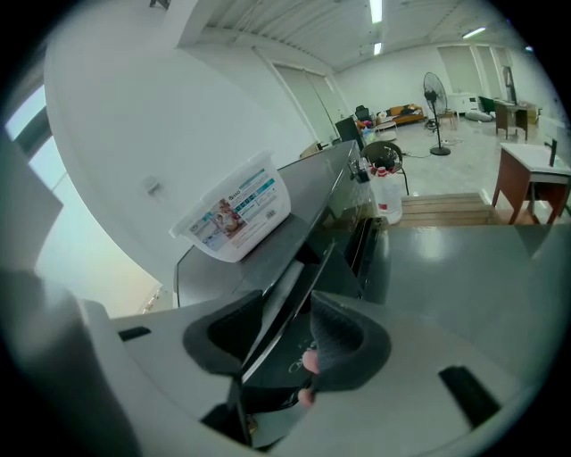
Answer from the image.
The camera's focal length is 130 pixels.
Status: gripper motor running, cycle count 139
**Question:** how far away is the spot at pixel (335, 165) from the camera in this shot
(in centimeters) Round it. Answer in a sentence.
**Answer:** Its depth is about 26 cm.

**Question:** How far from the spot at pixel (188, 258) is the tub at pixel (234, 217)? (in centimeters) Round it. Tell me briefly.
**Answer:** Approximately 35 cm.

**Question:** Which one is more in the foreground, the tub at pixel (234, 217) or the spot at pixel (207, 279)? Tell me briefly.
**Answer:** Should be the tub at pixel (234, 217).

**Question:** Is the camera closer to the spot at pixel (371, 196) than to the spot at pixel (183, 240)? True or false?
**Answer:** true

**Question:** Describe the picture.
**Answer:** A wide-angle view past dark gripper fingers shows a labelled translucent white plastic tub on a grey surface, with a standing fan, chairs and desks in the bright room beyond.

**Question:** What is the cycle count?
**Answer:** 139 cycles

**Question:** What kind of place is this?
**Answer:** It is a large indoor room with white walls, ceiling lights and scattered furniture.

